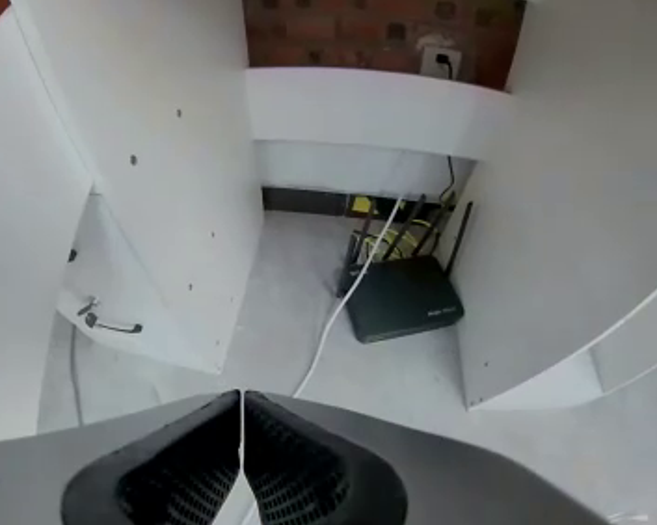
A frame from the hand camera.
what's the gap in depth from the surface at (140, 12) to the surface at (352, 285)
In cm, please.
49.1 cm
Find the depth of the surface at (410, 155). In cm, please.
67.0 cm
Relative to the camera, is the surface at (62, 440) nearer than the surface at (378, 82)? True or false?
True
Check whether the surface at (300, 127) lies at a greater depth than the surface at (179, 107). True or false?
True
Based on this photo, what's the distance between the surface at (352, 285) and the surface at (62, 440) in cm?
60.5 cm
